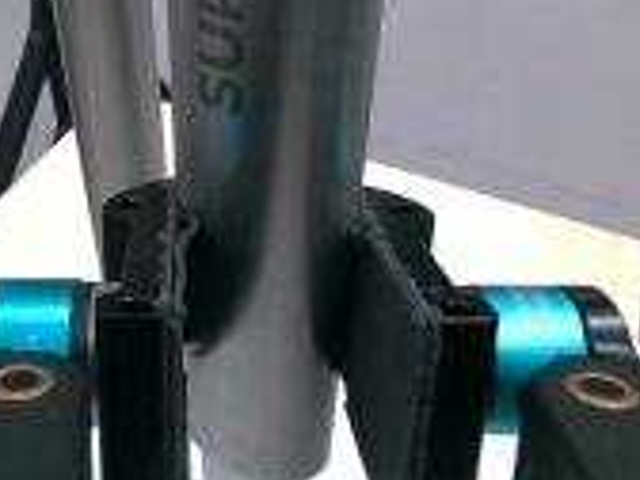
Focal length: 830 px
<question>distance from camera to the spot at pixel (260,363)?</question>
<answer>In this image, the depth of the spot at pixel (260,363) is roughly 3.8 in.</answer>
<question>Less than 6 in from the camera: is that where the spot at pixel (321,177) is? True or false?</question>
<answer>True</answer>
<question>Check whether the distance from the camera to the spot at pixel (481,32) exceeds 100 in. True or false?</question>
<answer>False</answer>
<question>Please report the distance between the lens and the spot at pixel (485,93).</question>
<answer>The camera is separated from the spot at pixel (485,93) by 67.7 in.</answer>
